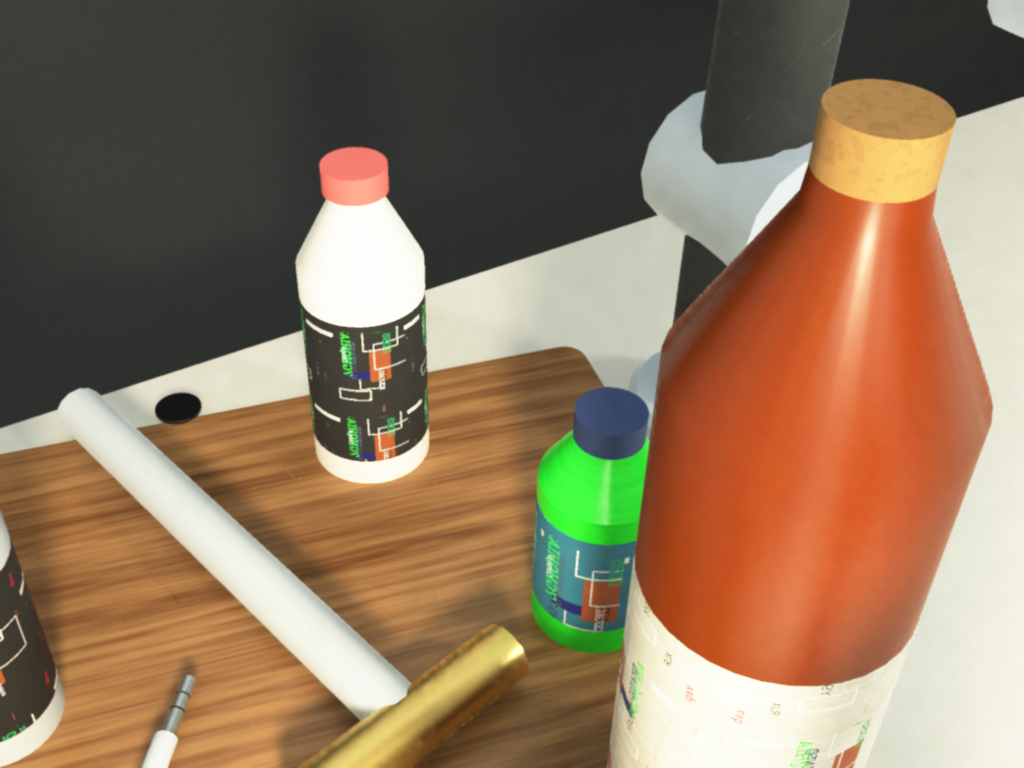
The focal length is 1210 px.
Of the hammer @ <299, 614> and the bottle @ <805, 462>, the more distant from the viewpoint is the hammer.
From the lens, the plug @ <170, 727> is about 0.495m away.
The straight-line distance between the bottle @ <805, 462> and the hammer @ <299, 614> is 0.292m.
